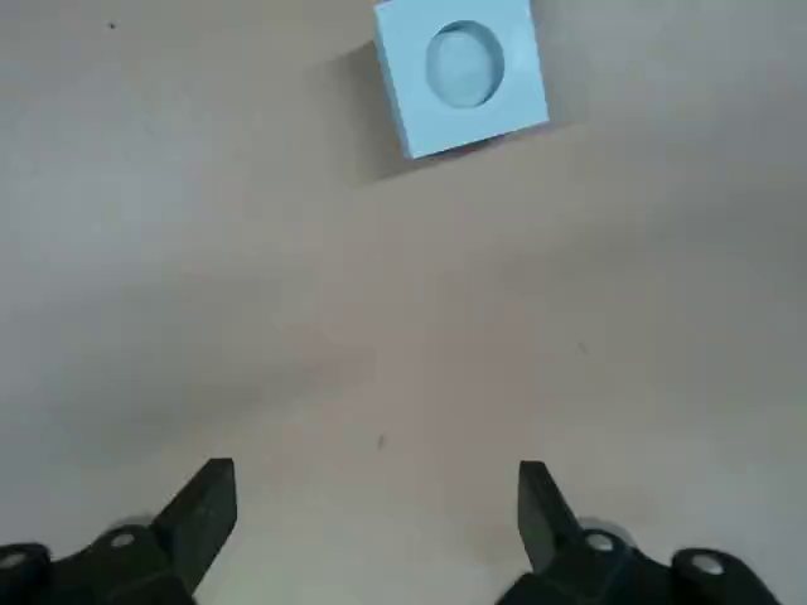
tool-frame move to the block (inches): right: 2; up: 7; forward: 7
